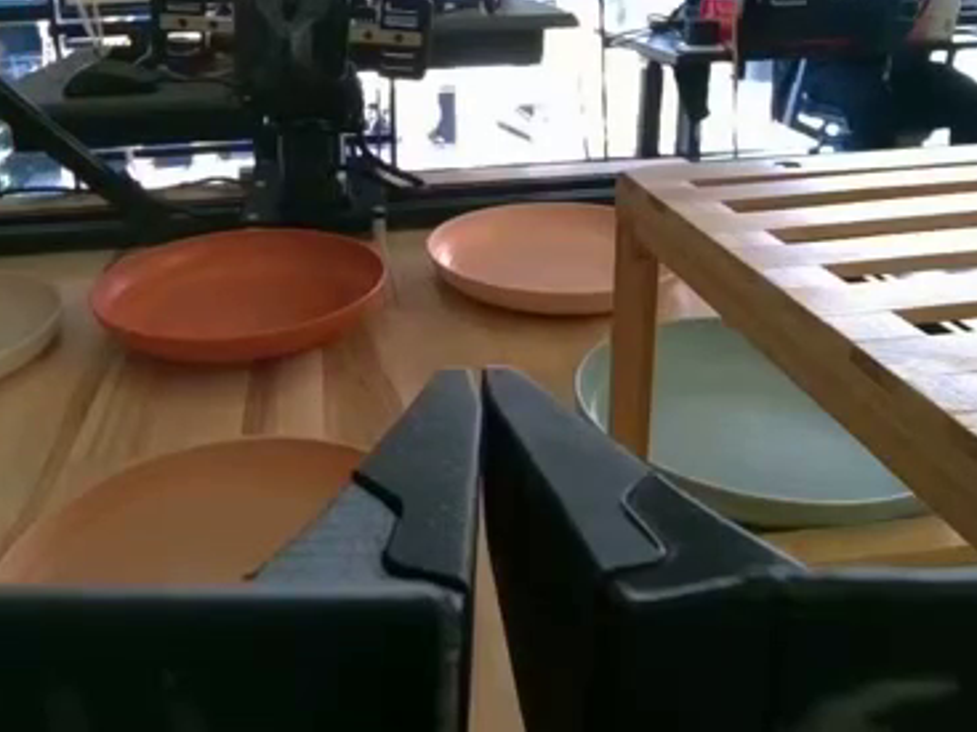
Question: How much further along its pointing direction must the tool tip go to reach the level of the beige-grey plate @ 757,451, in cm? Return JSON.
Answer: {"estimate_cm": 26.9}

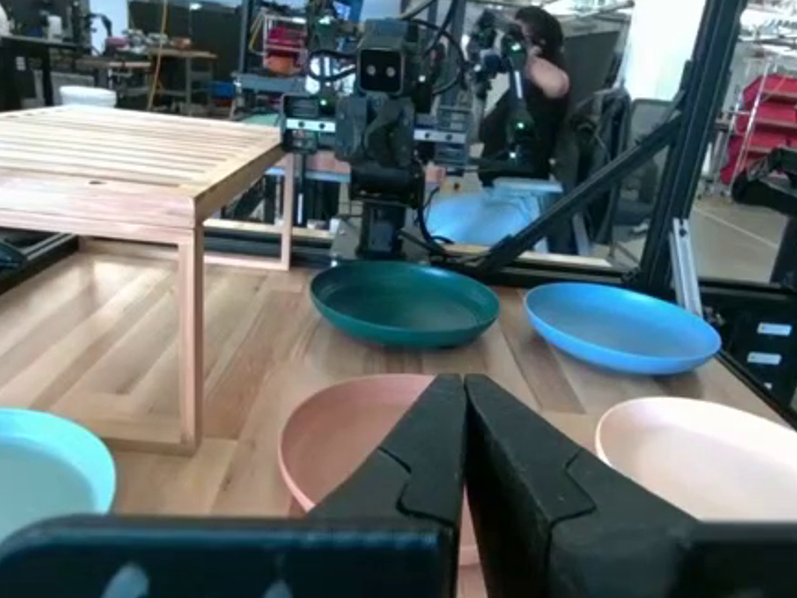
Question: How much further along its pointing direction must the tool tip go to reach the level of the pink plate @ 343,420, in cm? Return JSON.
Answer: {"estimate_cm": 28.3}

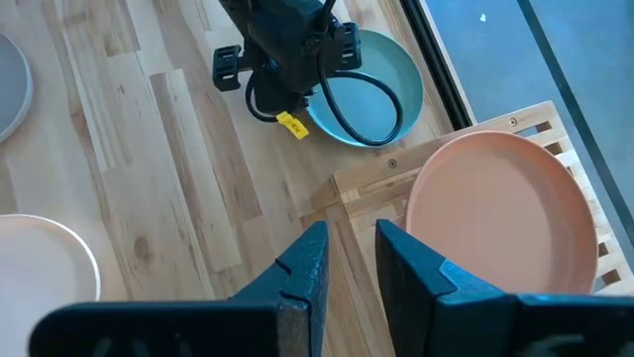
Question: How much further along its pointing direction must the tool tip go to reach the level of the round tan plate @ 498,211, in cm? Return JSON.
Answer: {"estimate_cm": 17.8}

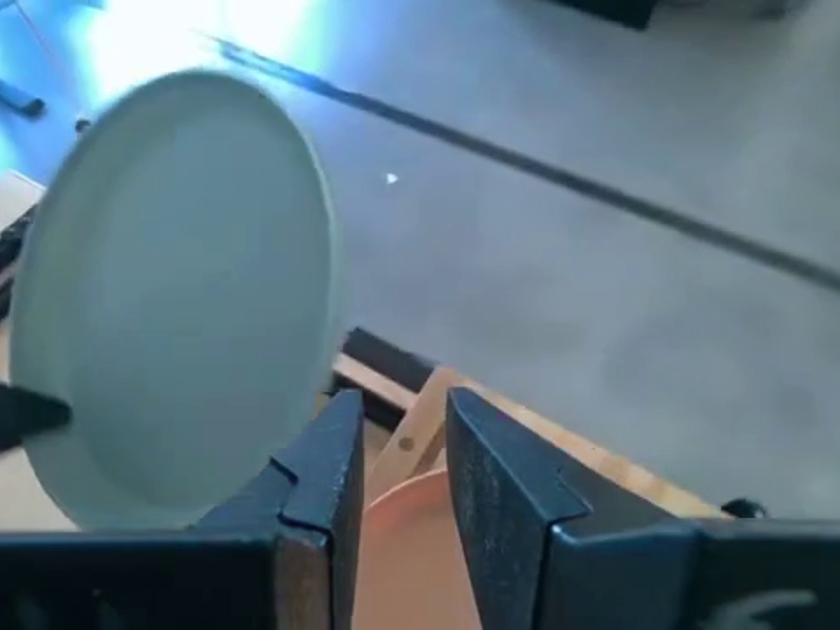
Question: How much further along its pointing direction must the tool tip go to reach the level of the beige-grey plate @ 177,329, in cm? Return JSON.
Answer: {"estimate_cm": 12.8}

